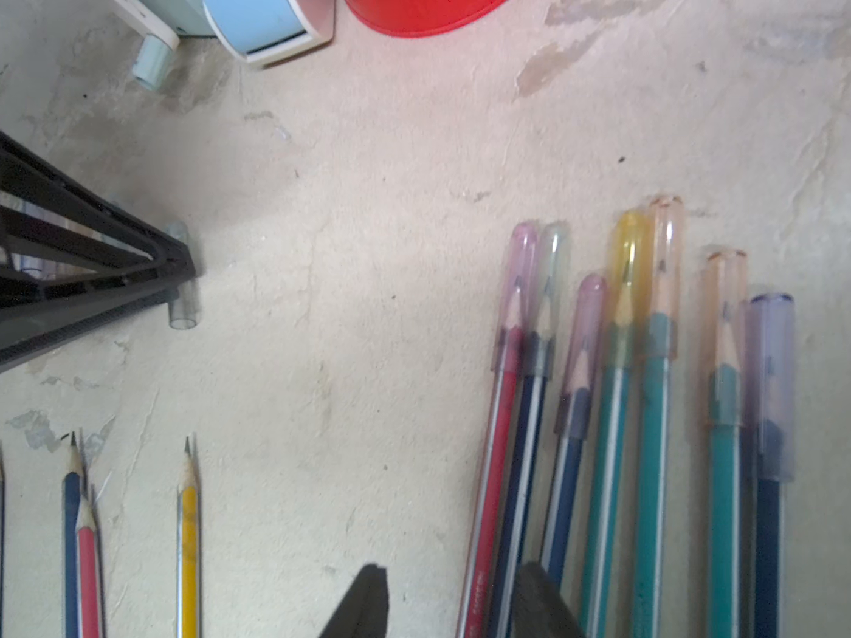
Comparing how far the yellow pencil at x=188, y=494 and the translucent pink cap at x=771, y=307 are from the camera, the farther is the yellow pencil.
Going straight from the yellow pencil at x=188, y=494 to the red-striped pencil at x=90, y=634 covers 6 centimeters.
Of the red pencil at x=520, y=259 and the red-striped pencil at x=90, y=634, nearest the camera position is the red pencil.
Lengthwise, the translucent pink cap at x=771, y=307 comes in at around 5 centimeters.
